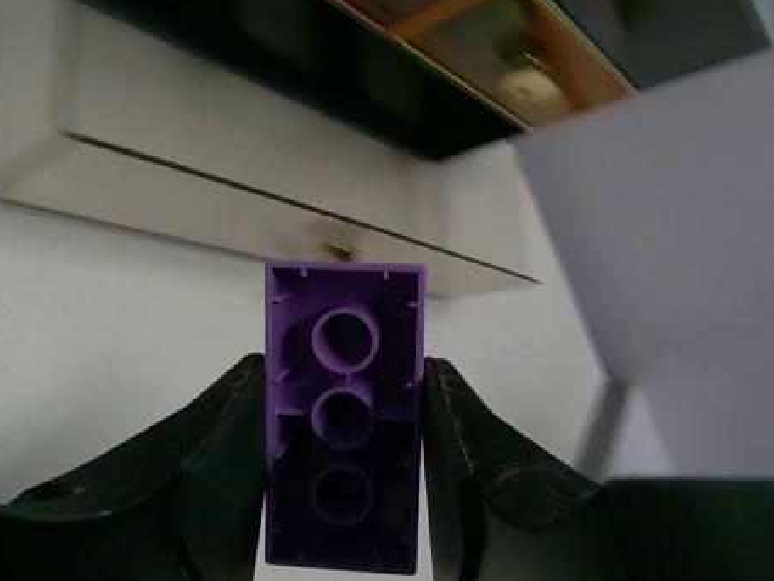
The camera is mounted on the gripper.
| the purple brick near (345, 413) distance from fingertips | 0.016 meters |
